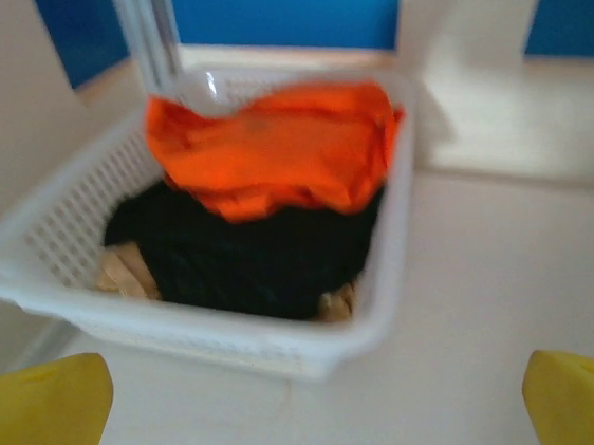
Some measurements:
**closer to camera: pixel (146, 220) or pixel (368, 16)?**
Pixel (146, 220).

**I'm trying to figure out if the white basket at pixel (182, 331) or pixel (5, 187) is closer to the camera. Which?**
The white basket at pixel (182, 331).

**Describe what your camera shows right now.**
A white plastic basket holding bright orange fabric, black fabric and some tan material sits on a pale surface, with two yellow gripper fingertips at the lower edges.

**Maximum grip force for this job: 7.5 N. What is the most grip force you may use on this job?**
7.5 N

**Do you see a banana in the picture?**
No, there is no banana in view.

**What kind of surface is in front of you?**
It is a plain, whitish flat surface.

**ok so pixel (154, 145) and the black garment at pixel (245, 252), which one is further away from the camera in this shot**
Pixel (154, 145).

